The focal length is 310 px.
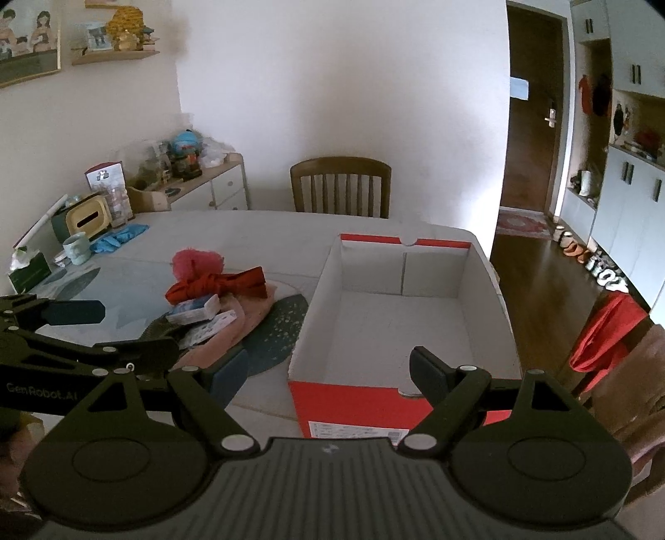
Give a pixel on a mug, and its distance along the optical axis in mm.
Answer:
(77,248), 662 mm

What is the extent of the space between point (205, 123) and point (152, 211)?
2.225ft

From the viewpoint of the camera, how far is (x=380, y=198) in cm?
134.3

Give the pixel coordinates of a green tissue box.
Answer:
[29,270]

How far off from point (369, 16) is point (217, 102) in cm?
84.5

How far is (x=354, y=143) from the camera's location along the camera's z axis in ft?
4.303

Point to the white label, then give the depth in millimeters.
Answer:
(349, 430), 274 millimeters

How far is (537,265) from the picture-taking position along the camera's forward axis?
1869 millimetres

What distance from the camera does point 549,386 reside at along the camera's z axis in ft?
0.226

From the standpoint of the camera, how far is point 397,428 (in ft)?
0.862

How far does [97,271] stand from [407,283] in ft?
2.454

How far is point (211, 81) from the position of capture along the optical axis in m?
1.253

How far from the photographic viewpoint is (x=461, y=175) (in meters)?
1.272

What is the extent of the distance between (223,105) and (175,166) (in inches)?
15.58

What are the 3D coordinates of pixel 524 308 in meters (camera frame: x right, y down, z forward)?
(1.113, 0.175, 1.516)

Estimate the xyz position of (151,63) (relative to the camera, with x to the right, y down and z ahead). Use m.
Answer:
(-0.866, -1.044, 1.060)

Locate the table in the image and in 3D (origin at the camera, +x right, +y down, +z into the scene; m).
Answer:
(258,232), at (-0.173, -0.110, 0.745)

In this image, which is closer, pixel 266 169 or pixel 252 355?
pixel 252 355

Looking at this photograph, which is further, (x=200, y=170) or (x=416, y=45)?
(x=200, y=170)

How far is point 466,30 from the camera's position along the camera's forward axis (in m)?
0.896

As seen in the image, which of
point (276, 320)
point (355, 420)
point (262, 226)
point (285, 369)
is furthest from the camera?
point (262, 226)
